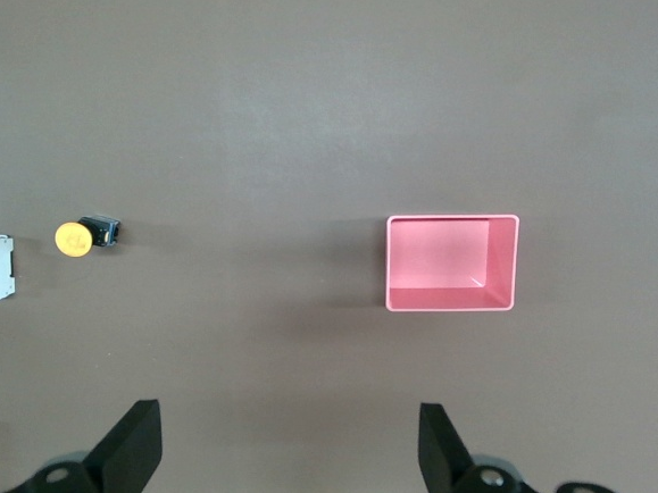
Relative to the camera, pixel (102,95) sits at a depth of 52.9 centimeters.
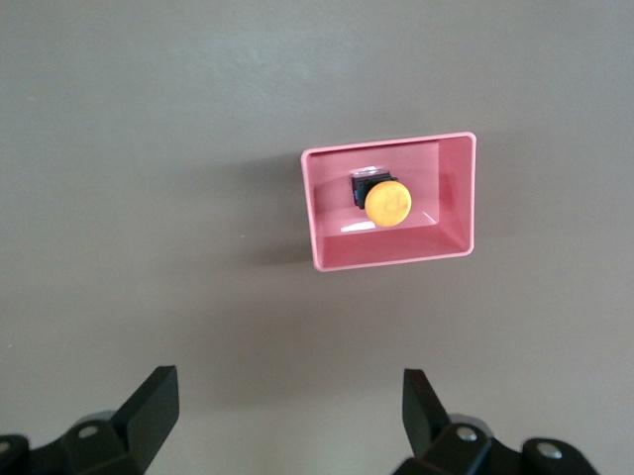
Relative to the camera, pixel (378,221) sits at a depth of 31.9 centimeters.
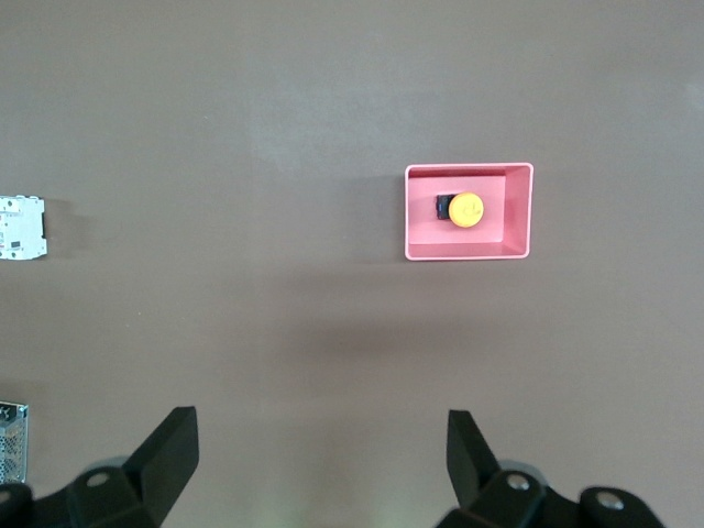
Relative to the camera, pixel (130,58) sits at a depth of 52.6 centimeters.
